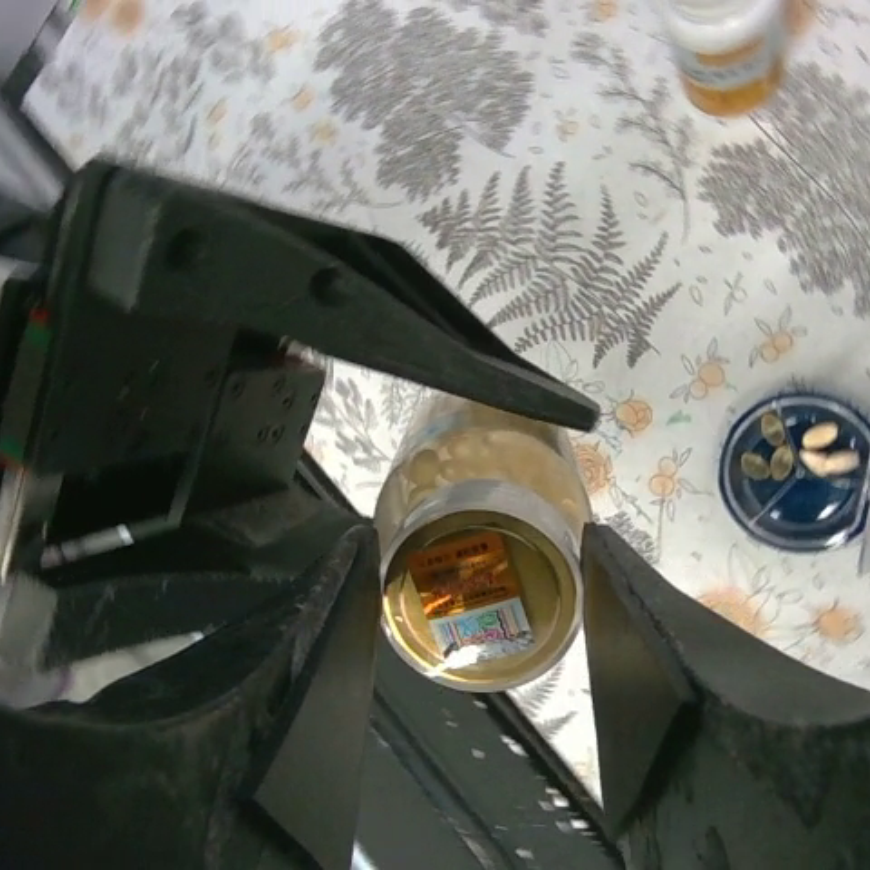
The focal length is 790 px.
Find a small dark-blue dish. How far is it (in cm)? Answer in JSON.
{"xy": [796, 490], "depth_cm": 37.1}
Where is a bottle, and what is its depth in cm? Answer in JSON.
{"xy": [481, 517], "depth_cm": 14.6}
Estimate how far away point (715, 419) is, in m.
0.393
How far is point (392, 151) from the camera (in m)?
0.467
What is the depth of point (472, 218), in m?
0.446
